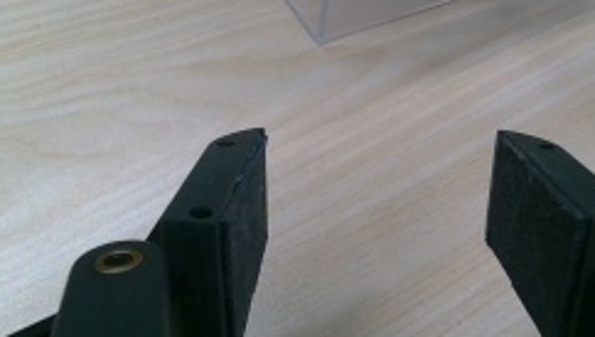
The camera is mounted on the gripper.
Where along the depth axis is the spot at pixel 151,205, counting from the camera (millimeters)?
151
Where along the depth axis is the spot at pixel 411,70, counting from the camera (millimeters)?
187
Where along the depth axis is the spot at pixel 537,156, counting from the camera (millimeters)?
93
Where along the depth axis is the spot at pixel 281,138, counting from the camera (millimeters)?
167
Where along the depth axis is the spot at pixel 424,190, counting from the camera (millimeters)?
161
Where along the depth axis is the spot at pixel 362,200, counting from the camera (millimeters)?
157
